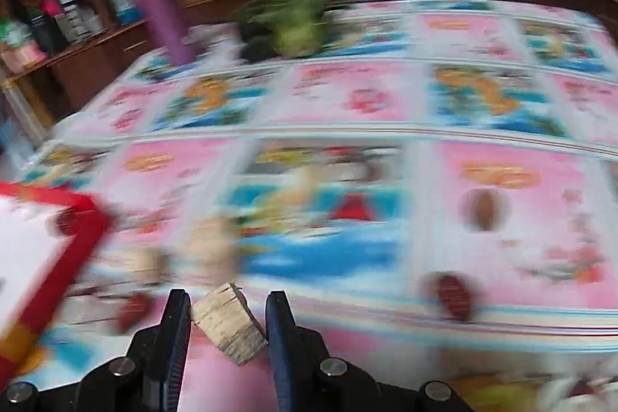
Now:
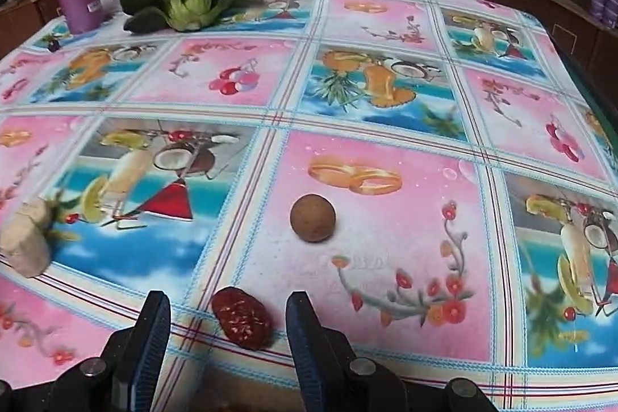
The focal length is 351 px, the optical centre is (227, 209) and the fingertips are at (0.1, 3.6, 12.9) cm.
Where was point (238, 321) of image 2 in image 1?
[462, 301]
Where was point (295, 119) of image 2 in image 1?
[435, 130]
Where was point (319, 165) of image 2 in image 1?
[468, 168]
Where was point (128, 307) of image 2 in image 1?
[342, 304]
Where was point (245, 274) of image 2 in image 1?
[439, 263]
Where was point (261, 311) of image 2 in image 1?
[468, 288]
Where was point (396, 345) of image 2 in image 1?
[559, 303]
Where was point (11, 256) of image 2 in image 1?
[207, 269]
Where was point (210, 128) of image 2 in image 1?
[362, 142]
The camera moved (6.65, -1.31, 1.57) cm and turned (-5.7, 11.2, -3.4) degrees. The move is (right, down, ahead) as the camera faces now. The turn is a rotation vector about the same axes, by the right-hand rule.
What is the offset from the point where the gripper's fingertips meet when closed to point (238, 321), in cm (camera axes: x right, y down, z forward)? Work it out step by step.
Match in image 1: (462, 301)
Lens distortion: too large to triangulate
Estimated depth ≈ 13.0 cm
Right of the camera ≈ 0.4 cm
Down from the camera ≈ 4.3 cm
Offset = (right, down, depth) - fingertips = (0.4, 4.3, 13.0) - (0.1, 3.6, 12.9) = (0.3, 0.7, 0.1) cm
Would closing now pinch that exact spot? yes
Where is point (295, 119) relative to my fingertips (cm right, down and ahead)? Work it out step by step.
Match in image 1: (435, 130)
Lens distortion: too large to triangulate
Estimated depth ≈ 22.6 cm
Right of the camera ≈ 4.6 cm
Down from the camera ≈ -6.0 cm
Offset = (right, down, depth) - fingertips = (4.6, -6.0, 22.6) - (0.1, 3.6, 12.9) = (4.5, -9.6, 9.7) cm
Would closing now pinch that exact spot? no
